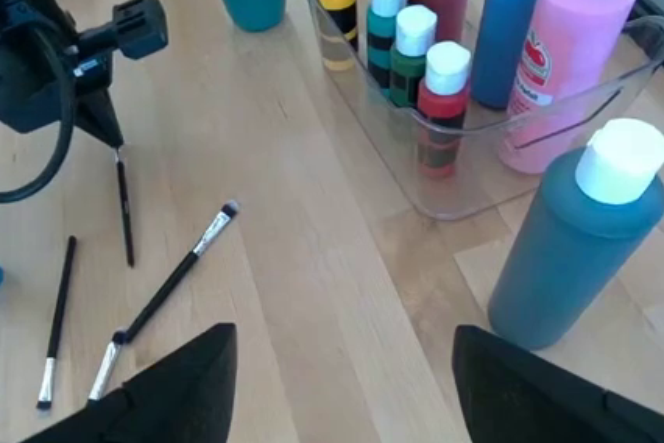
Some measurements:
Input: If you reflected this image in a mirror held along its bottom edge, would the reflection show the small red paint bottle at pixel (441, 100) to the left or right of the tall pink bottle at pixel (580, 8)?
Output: left
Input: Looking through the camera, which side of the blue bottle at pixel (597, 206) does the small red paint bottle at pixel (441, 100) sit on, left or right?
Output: left
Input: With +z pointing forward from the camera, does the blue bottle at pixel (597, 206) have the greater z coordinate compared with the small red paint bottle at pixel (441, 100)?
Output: no
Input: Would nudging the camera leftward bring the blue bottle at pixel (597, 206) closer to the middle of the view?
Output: no
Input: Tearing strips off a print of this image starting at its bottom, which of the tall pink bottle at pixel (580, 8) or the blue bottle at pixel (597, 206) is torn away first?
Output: the blue bottle
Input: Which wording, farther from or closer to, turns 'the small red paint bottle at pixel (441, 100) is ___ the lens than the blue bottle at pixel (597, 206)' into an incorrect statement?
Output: closer to
